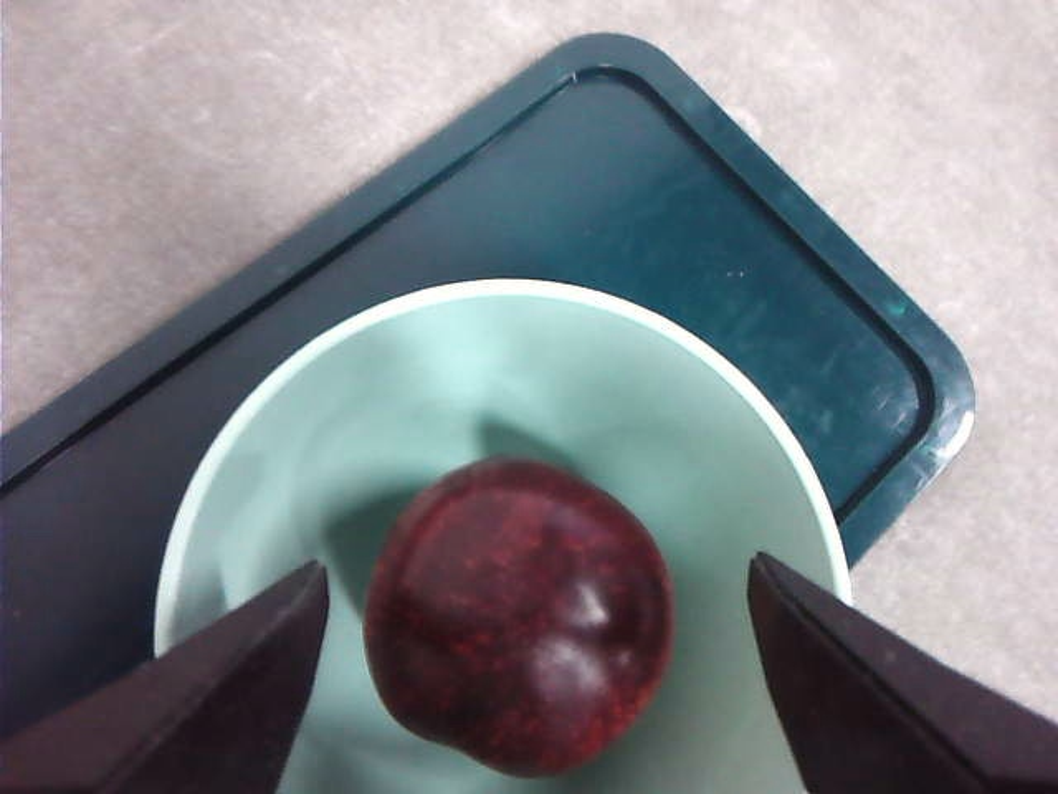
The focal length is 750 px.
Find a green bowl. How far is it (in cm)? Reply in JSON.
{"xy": [450, 376], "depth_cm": 16.8}
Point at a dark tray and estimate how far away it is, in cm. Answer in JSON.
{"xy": [600, 174], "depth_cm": 22.0}
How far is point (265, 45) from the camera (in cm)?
22.2
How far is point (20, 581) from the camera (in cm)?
17.4
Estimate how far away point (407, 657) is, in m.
0.14
